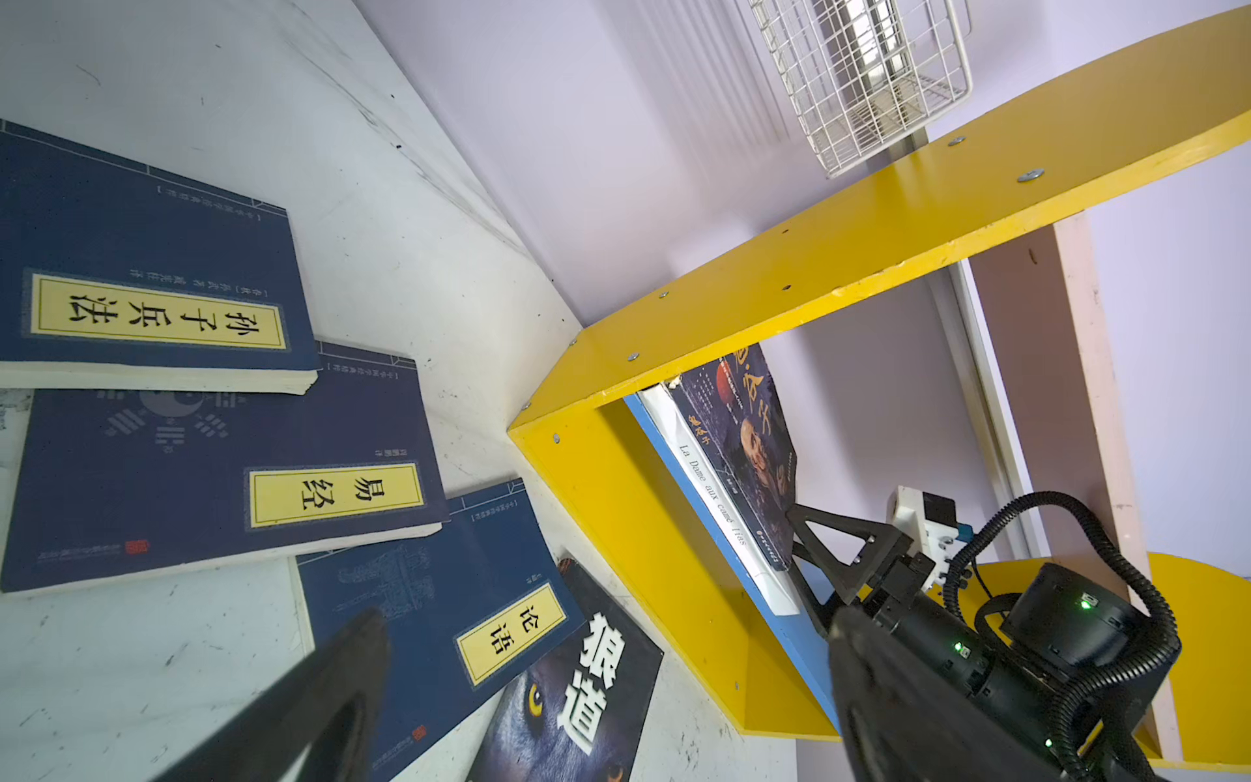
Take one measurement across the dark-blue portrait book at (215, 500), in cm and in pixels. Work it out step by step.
Real size ≈ 8.7 cm
Opposite edges: (199, 393), (225, 563)
Size in the image = √((225 − 199)² + (563 − 393)²) = 172 px
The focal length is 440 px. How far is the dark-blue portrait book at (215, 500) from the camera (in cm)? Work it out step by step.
Distance from the camera = focal length × real size / size in the image = 440 × 8.7 / 172 = 22.3 cm
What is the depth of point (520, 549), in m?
0.372
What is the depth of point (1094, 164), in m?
0.214
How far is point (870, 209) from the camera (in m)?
0.332
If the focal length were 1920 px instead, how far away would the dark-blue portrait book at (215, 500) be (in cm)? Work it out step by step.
Distance from the camera = focal length × real size / size in the image = 1920 × 8.7 / 172 = 97.1 cm
